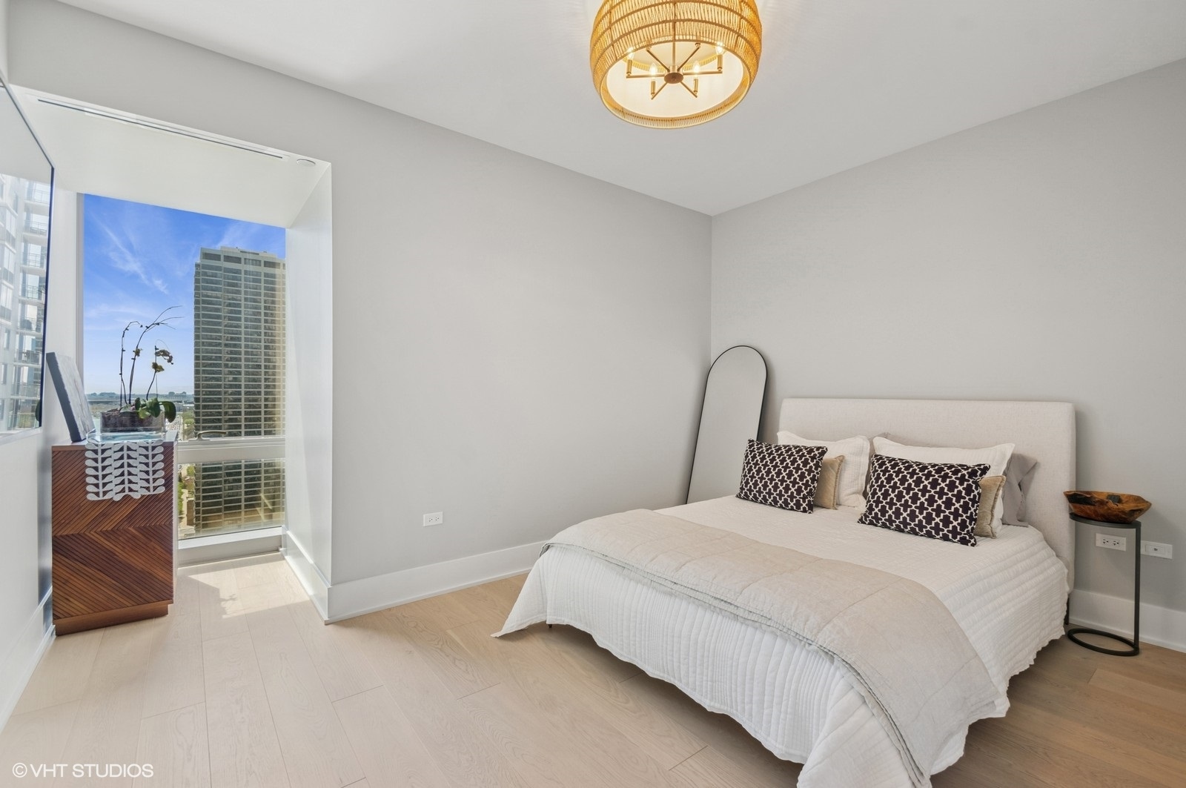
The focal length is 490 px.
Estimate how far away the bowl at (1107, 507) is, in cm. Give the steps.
Opposite edges: (1066, 498), (1150, 506)
True size: about 41.0 cm
Size in the image = sqrt((1150 - 1066)^2 + (506 - 498)^2) = 84 px
Depth = focal length * true size / size in the image = 490 * 41.0 / 84 = 239.2 cm
